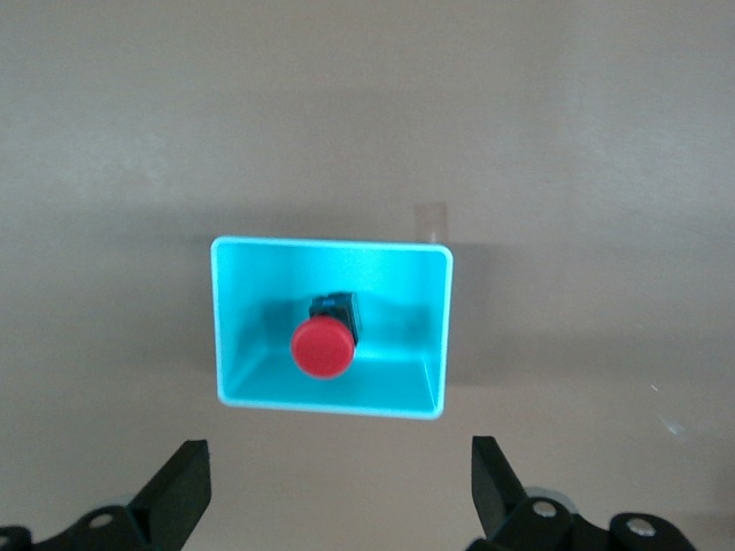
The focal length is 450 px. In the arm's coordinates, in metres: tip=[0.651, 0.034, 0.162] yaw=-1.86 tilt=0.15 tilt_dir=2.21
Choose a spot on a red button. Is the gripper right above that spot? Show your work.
Red button: pixel (323, 343)
Going straight down, the gripper lands at: (379, 309)
Gap right in the image: about -0.029 m
Gap up in the image: about 0.001 m
Image right, in the arm's axes = (cos(yaw), sin(yaw)) = (cos(-1.86), sin(-1.86)) = (-0.285, -0.958)
Image up, in the arm's axes = (-sin(yaw), cos(yaw)) = (0.958, -0.285)
Move = gap right * image right + gap up * image up = -0.029 * (-0.285, -0.958) + 0.001 * (0.958, -0.285) = (0.009, 0.027) m
Goal = tip + move = (0.651, 0.034) + (0.009, 0.027) = (0.660, 0.061) m
Length of the move = sqrt(0.009^2 + 0.027^2) = 0.028 m
Lined up (within 0.02 m)? 0.028 >= 0.02, so no
